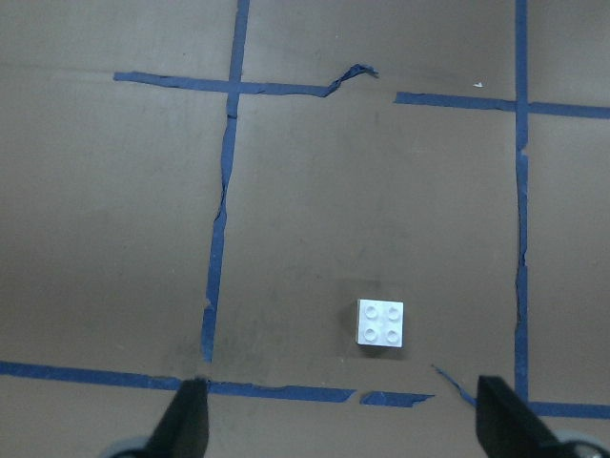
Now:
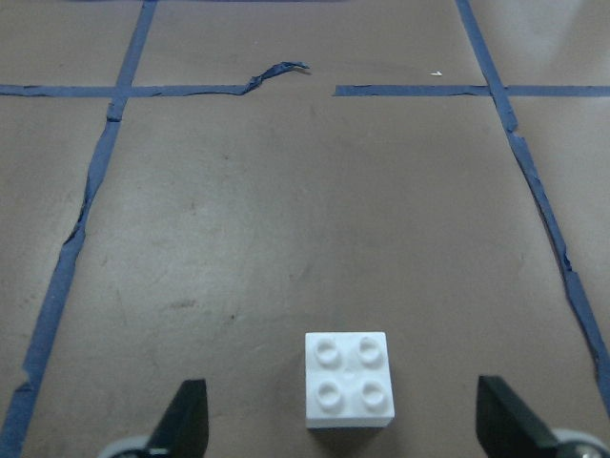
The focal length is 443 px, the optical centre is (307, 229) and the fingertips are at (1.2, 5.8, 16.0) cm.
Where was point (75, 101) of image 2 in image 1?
[201, 95]
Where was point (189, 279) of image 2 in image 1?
[291, 250]
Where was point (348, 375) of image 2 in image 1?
[381, 324]
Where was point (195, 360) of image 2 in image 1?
[298, 301]
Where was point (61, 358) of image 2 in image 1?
[225, 293]
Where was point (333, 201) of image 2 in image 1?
[383, 200]
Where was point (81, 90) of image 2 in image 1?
[203, 83]
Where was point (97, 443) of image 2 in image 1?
[251, 339]
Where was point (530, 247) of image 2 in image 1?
[503, 247]
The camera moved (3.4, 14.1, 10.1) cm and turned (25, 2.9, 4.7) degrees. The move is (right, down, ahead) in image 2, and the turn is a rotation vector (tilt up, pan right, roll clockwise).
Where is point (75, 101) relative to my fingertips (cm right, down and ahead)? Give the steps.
Same point in image 1: (201, 95)
Lens distortion: small
Without the rotation = (201, 95) rotated by (-25, -2.9, -4.7) degrees = (178, 302)
Parallax in y = 302 − 101 = 201 px
Pixels from centre = 302 − 229 = 73 px
Depth = (focal length × move down − pixels from centre × move ahead) ÷ parallax = (443 × 14.1 − 73 × 10.1) ÷ 201 = (6246.3 − 737.3) ÷ 201 = 5509 ÷ 201 = 27.4 cm
Right of the camera = (x − centre x) × depth ÷ focal length = (75 − 307) × 27.4 ÷ 443 = -14.3 cm
Down from the camera = (y − centre y) × depth ÷ focal length = (101 − 229) × 27.4 ÷ 443 = -7.9 cm
Offset = (right, down, depth) − fingertips = (-14.3, -7.9, 27.4) − (1.2, 5.8, 16.0) = (-15.5, -13.7, 11.4) cm
Would the fingertips close on that exact spot? no
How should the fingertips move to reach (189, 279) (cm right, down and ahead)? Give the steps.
Same point in image 1: (291, 250)
Lens distortion: small
Without the rotation = (291, 250) rotated by (-25, -2.9, -4.7) degrees = (275, 464)
Parallax in y = 464 − 279 = 185 px
Pixels from centre = 464 − 229 = 235 px
Depth = (focal length × move down − pixels from centre × move ahead) ÷ parallax = (443 × 14.1 − 235 × 10.1) ÷ 185 = (6246.3 − 2373.5) ÷ 185 = 3872.8 ÷ 185 = 20.9 cm
Right of the camera = (x − centre x) × depth ÷ focal length = (189 − 307) × 20.9 ÷ 443 = -5.6 cm
Down from the camera = (y − centre y) × depth ÷ focal length = (279 − 229) × 20.9 ÷ 443 = 2.4 cm
Offset = (right, down, depth) − fingertips = (-5.6, 2.4, 20.9) − (1.2, 5.8, 16.0) = (-6.8, -3.4, 4.9) cm
Would the fingertips close on that exact spot? no
